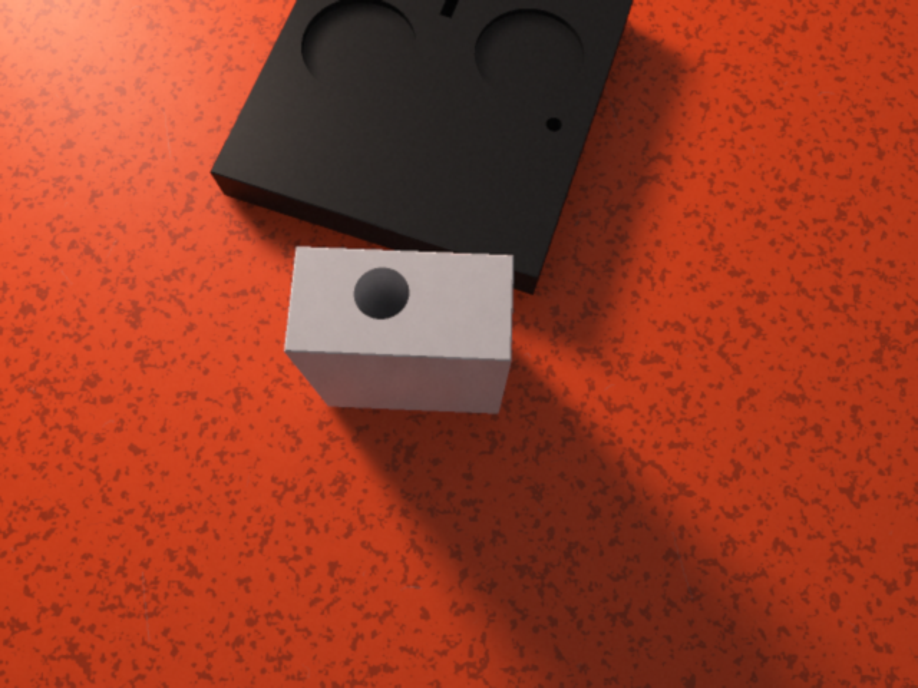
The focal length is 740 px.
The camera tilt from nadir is 17 degrees.
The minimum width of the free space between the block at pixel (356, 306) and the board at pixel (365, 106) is 20mm.
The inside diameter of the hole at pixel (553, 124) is 7mm.
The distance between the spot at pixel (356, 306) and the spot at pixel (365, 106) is 124mm.
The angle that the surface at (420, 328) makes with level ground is 0 degrees.
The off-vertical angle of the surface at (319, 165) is 90 degrees.
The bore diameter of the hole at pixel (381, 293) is 17mm.
